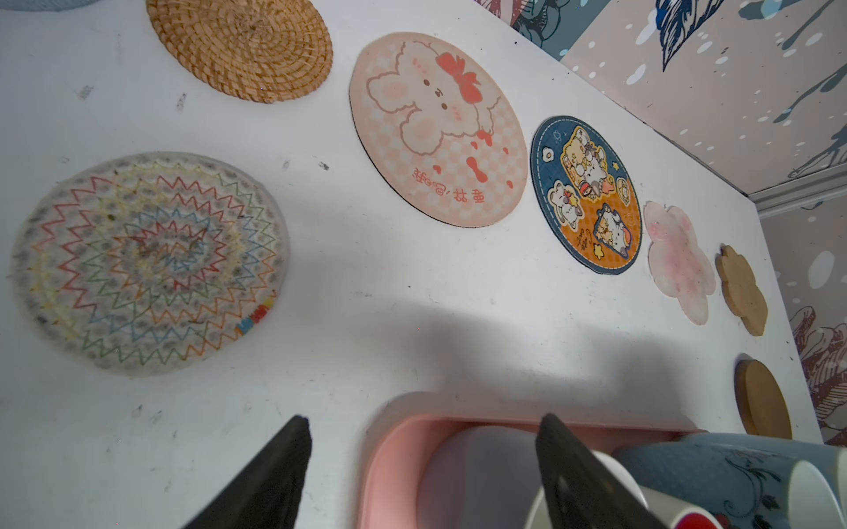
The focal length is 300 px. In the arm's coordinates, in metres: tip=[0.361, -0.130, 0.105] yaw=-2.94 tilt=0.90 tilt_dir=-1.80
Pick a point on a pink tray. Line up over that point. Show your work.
Pink tray: at (398, 461)
Spot straight below the gripper: (348, 399)
Offset right in the picture: about 0.030 m
Offset up in the picture: about -0.033 m
Picture right, in the arm's axes = (cos(yaw), sin(yaw)) = (cos(-2.94), sin(-2.94)) = (-0.980, -0.200)
Picture up, in the arm's axes = (-sin(yaw), cos(yaw)) = (0.200, -0.980)
Move = offset right * picture right + offset up * picture up = 0.030 * (-0.980, -0.200) + (-0.033) * (0.200, -0.980) = (-0.036, 0.026) m
Target = tip + move = (0.361, -0.130) + (-0.036, 0.026) = (0.325, -0.104) m
Distance to move = sqrt((-0.036)^2 + 0.026^2) = 0.044 m
Already lined up (within 0.02 m)? 0.044 >= 0.02, so no
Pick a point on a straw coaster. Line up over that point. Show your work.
Straw coaster: at (254, 46)
Spot straight below the gripper: (348, 399)
Offset right in the picture: about -0.080 m
Offset up in the picture: about 0.206 m
Picture right, in the arm's axes = (cos(yaw), sin(yaw)) = (cos(-2.94), sin(-2.94)) = (-0.980, -0.200)
Picture up, in the arm's axes = (-sin(yaw), cos(yaw)) = (0.200, -0.980)
Move = offset right * picture right + offset up * picture up = -0.080 * (-0.980, -0.200) + 0.206 * (0.200, -0.980) = (0.120, -0.186) m
Target = tip + move = (0.361, -0.130) + (0.120, -0.186) = (0.481, -0.316) m
Distance to move = sqrt(0.120^2 + (-0.186)^2) = 0.221 m
Already lined up (within 0.02 m)? 0.221 >= 0.02, so no
